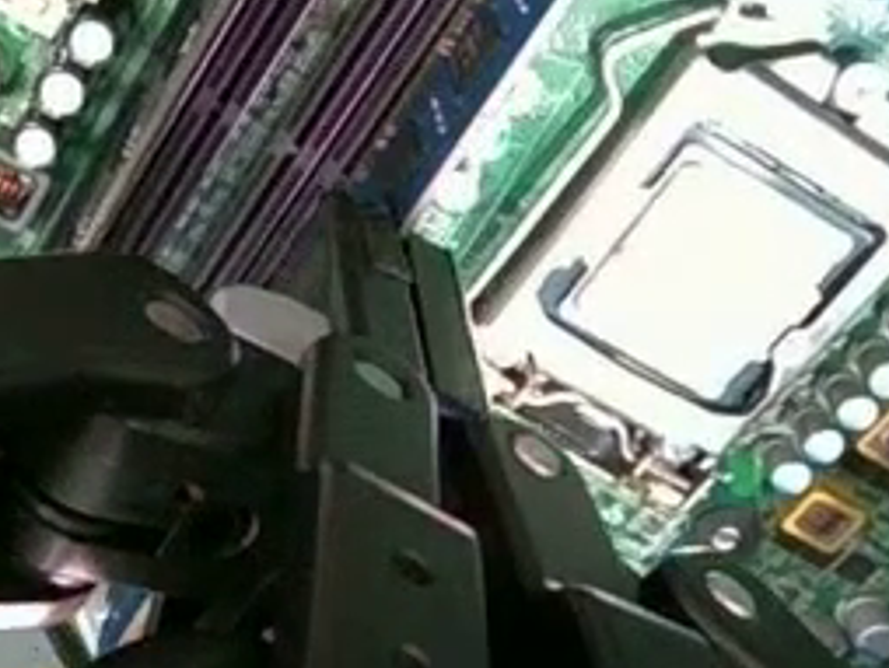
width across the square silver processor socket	6 centimeters
